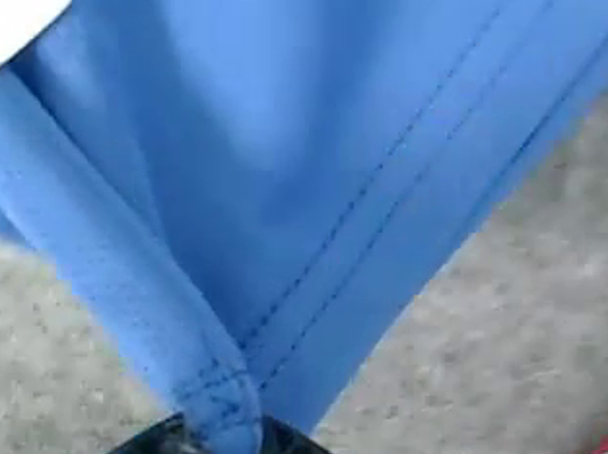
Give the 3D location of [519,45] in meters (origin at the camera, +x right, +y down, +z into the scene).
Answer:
(0.037, -0.031, 0.156)

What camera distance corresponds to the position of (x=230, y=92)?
0.547ft

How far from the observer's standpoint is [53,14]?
6.24 inches

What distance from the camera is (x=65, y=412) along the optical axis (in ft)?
0.72

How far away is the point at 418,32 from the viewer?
0.16m

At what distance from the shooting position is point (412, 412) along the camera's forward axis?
21.2 centimetres

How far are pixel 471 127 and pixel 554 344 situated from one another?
0.07 meters

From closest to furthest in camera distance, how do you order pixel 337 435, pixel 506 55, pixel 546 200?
1. pixel 506 55
2. pixel 546 200
3. pixel 337 435

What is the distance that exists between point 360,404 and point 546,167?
0.239 ft

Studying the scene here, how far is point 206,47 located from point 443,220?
0.05 m

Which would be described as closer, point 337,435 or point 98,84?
point 98,84

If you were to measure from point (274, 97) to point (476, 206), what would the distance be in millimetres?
43

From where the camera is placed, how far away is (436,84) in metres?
0.16

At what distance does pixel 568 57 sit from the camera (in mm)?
156

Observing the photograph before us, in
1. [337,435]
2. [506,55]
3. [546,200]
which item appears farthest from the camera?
[337,435]

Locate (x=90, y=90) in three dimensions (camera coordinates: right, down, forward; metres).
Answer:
(-0.040, -0.025, 0.165)

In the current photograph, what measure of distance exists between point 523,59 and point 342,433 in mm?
105

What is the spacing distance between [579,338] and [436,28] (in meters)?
0.08

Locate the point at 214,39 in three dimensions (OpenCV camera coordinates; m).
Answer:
(-0.016, -0.034, 0.164)

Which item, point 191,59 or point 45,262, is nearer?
point 191,59

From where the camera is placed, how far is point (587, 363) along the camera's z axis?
7.96 inches

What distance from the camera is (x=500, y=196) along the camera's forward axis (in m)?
0.17

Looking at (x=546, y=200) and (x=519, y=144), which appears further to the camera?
(x=546, y=200)
